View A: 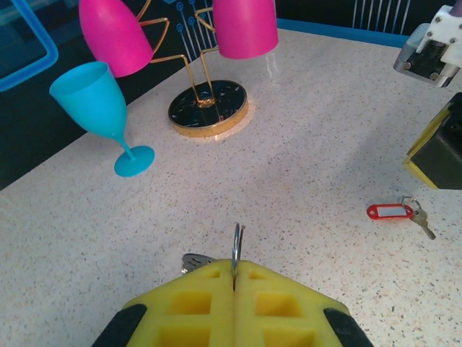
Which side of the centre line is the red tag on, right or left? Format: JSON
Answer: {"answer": "right"}
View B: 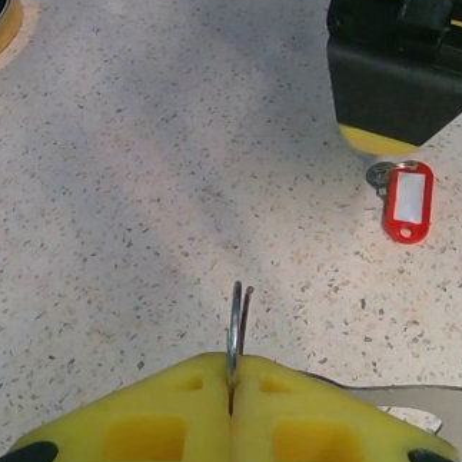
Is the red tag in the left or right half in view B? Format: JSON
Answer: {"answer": "right"}
